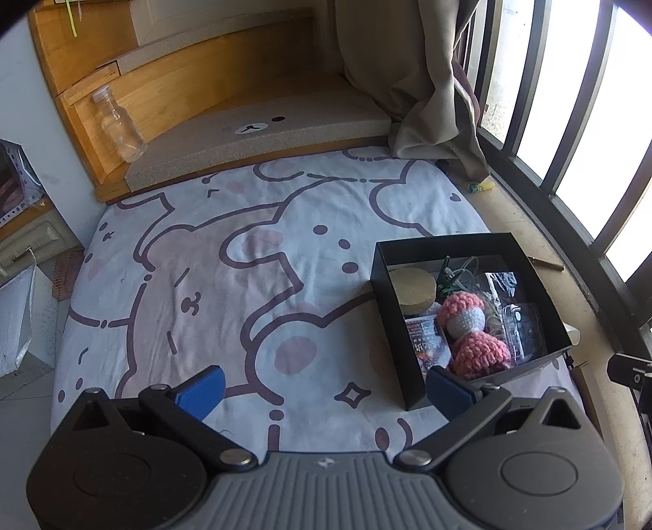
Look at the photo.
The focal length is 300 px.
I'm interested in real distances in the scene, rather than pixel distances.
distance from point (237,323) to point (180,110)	57.9 centimetres
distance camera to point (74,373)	31.6 centimetres
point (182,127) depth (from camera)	56.7 centimetres
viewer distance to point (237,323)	35.1 centimetres
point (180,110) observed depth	56.7 centimetres
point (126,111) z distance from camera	42.9 centimetres
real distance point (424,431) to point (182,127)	74.1 centimetres
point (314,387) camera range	30.7 centimetres
